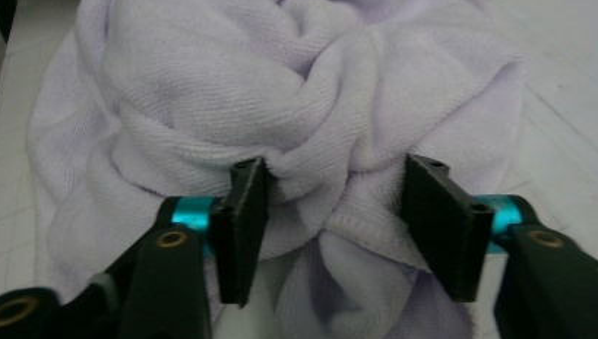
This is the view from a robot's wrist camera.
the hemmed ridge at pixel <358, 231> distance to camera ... 9 cm
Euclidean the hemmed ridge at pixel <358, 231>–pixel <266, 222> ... 3 cm
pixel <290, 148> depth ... 10 cm
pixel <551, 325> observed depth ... 5 cm
